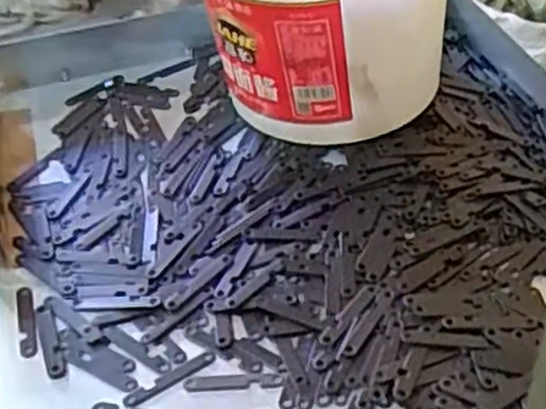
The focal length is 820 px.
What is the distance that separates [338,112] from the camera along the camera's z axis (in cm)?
55.6

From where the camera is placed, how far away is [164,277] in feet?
1.62

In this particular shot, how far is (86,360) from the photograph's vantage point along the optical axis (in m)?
0.46

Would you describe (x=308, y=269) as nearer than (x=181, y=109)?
Yes

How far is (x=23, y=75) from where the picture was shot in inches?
26.14

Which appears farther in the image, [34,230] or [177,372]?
[34,230]

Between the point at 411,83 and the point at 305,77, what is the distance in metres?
0.08

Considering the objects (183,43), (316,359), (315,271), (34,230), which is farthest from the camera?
(183,43)

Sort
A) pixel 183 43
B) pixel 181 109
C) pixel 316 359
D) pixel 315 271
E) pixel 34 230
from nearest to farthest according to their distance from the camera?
pixel 316 359, pixel 315 271, pixel 34 230, pixel 181 109, pixel 183 43

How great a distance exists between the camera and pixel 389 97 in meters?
0.56

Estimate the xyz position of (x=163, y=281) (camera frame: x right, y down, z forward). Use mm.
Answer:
(-64, 45, 491)

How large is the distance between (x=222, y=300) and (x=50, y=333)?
0.315 ft

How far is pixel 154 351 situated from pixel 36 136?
0.23 metres

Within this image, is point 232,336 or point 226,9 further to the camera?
point 226,9

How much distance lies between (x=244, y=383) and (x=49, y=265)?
0.15 m

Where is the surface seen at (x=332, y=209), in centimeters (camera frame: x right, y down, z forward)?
(3.9, 0.3, 52.6)

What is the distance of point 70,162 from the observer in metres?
0.58

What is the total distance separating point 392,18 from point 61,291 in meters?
0.26

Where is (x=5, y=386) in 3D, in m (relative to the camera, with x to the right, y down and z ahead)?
(-0.139, 0.095, 0.443)

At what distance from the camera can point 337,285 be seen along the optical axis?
0.48 m

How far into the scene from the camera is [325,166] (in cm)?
55.8

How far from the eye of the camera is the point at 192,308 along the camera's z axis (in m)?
0.48

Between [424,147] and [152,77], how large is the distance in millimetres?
234
